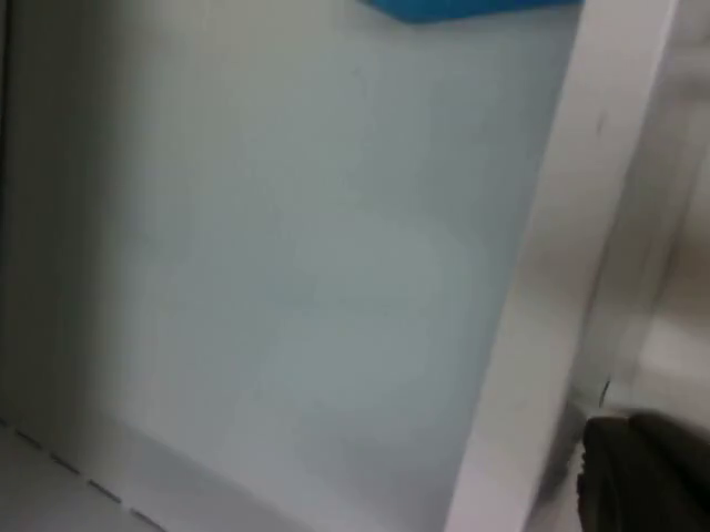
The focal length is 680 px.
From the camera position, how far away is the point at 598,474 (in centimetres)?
10.9

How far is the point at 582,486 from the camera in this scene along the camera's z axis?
0.393ft

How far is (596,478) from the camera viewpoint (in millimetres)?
110

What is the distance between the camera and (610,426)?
0.368 ft

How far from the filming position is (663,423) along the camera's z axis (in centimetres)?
11.4

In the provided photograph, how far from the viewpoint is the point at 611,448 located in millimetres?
104
